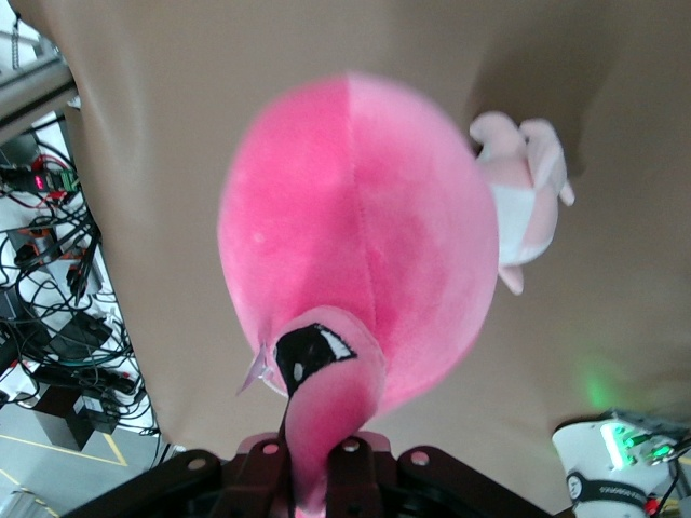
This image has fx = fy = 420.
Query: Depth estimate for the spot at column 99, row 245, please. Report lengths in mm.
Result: 717 mm
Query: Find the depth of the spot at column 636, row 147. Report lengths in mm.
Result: 458 mm
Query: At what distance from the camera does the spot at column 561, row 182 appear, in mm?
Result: 453 mm
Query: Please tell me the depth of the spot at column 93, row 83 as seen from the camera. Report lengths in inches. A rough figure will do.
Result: 20 in
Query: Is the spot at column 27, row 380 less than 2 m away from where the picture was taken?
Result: Yes
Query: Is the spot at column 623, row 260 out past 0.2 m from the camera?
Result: Yes
